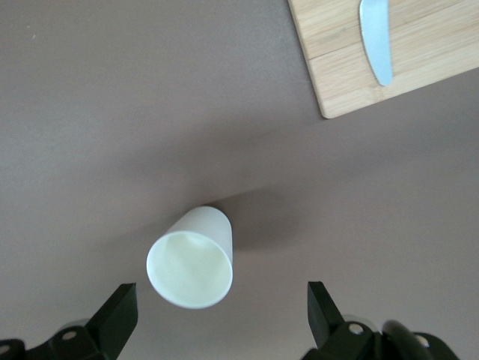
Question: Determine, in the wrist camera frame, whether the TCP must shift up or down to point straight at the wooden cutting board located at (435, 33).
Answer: Up.

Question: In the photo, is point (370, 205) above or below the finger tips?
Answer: Above.

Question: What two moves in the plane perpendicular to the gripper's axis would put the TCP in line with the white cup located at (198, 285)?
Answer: 1.1 inches left; 2.0 inches down.

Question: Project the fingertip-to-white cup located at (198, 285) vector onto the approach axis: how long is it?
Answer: 4.1 inches.

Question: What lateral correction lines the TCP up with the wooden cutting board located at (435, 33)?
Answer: 6.9 inches right.

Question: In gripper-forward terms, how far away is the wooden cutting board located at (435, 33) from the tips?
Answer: 3.8 inches.

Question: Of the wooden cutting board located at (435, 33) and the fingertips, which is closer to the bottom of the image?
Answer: The fingertips.

